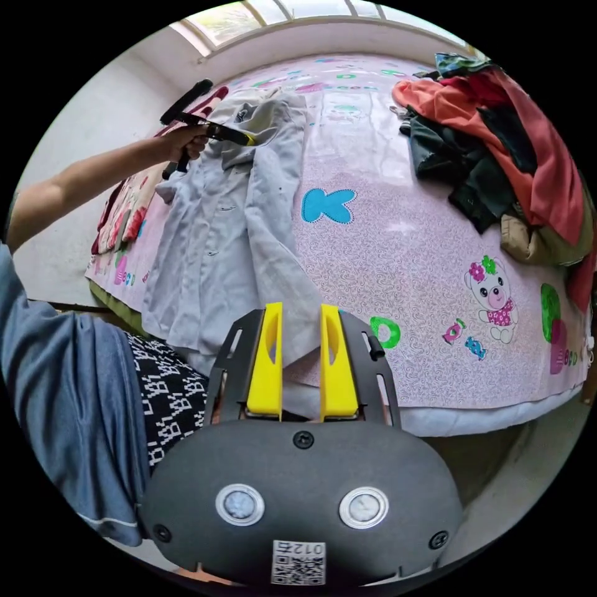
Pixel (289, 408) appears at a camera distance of 26.4 cm.
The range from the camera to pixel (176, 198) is 37.7 cm.
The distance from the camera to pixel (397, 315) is 23.8 cm.
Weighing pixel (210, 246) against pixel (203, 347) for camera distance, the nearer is pixel (203, 347).
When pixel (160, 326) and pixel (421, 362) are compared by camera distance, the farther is pixel (160, 326).
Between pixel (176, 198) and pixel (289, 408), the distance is 60.3 cm.
